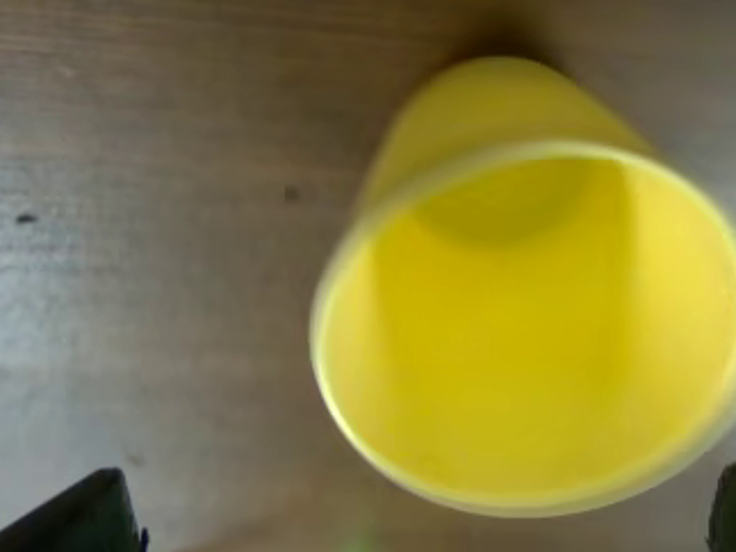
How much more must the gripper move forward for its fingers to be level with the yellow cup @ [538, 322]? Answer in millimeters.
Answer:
84 mm
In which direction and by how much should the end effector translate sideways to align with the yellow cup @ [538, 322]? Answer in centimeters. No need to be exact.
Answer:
3 cm right
